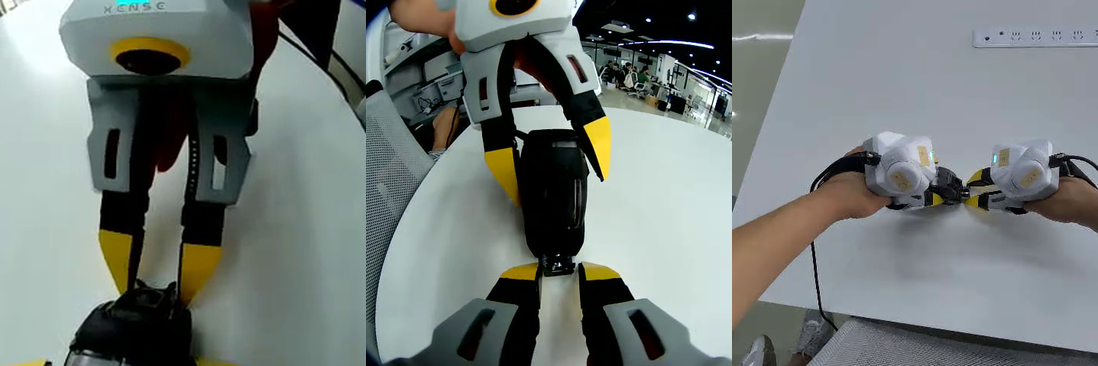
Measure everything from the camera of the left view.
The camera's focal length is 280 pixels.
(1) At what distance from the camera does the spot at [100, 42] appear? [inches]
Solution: 3.6 inches
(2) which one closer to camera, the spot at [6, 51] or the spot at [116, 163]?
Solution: the spot at [116, 163]
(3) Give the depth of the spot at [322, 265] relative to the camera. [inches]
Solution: 7.1 inches
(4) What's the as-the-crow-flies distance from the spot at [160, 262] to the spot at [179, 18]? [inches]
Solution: 5.8 inches
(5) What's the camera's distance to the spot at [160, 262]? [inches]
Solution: 7.2 inches
